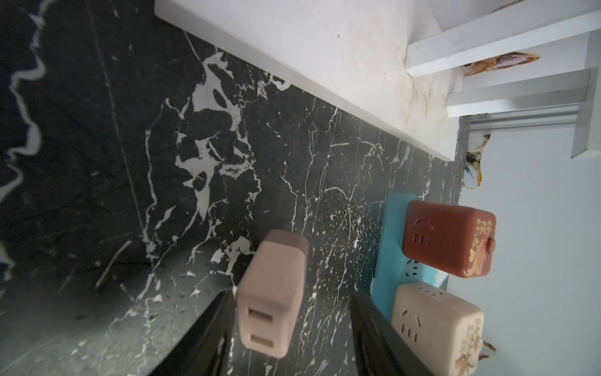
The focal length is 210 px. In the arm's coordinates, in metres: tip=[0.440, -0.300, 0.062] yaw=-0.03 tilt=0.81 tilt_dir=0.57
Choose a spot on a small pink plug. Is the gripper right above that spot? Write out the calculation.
Small pink plug: pixel (271, 293)
Spot straight below the gripper: (294, 303)
Error right in the picture ≈ -0.012 m
Error up in the picture ≈ 0.009 m
Picture right, in the arm's axes = (cos(yaw), sin(yaw)) = (cos(-0.03), sin(-0.03)) = (1.000, -0.030)
Picture up, in the arm's axes = (-sin(yaw), cos(yaw)) = (0.030, 1.000)
Move = error right × picture right + error up × picture up = -0.012 × (1.000, -0.030) + 0.009 × (0.030, 1.000) = (-0.012, 0.009) m
Target = tip + move = (0.440, -0.300) + (-0.012, 0.009) = (0.428, -0.291) m
Distance to move = √((-0.012)² + 0.009²) = 0.015 m
Lined up (within 0.02 m)? 0.015 < 0.02, so yes
